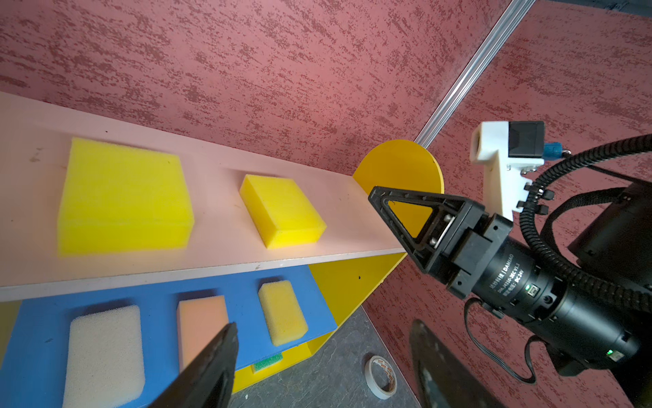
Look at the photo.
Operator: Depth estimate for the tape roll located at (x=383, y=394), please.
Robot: 60.4cm
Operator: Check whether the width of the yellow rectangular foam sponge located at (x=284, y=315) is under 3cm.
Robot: nope
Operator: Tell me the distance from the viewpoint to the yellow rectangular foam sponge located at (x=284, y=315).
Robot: 45.7cm
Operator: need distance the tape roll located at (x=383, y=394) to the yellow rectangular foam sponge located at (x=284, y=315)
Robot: 38.4cm
